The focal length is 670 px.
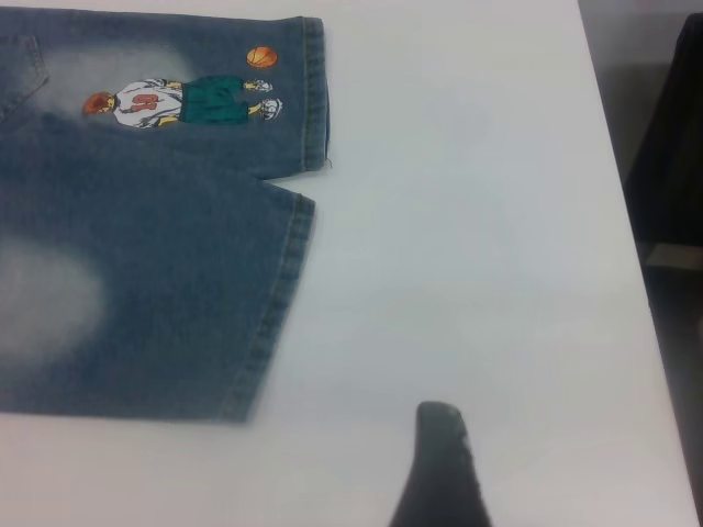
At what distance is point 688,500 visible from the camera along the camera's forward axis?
40.0 cm

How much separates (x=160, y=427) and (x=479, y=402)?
203mm

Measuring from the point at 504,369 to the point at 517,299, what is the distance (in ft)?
0.184

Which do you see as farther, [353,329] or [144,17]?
[144,17]

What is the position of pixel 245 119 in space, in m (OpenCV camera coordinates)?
(-0.084, -0.127, 0.566)

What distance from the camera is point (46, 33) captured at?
633 mm

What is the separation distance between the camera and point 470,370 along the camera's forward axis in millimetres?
442

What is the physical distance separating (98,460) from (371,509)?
0.169m

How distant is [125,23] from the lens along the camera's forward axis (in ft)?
2.097

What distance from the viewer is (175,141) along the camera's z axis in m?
0.549

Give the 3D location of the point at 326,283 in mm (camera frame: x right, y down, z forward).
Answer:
(-13, 10, 479)

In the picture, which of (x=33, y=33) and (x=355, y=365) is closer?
(x=355, y=365)

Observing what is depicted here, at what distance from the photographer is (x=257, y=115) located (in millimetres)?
567

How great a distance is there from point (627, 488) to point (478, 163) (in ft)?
0.867

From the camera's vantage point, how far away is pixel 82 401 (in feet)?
1.416

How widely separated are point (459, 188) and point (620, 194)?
123 millimetres

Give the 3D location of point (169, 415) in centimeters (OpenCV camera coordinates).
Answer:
(-11.1, 9.2, 42.3)

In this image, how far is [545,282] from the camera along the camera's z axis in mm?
479

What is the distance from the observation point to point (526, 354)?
1.474 feet

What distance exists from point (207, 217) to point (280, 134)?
10.4 cm

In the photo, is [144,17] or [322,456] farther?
[144,17]
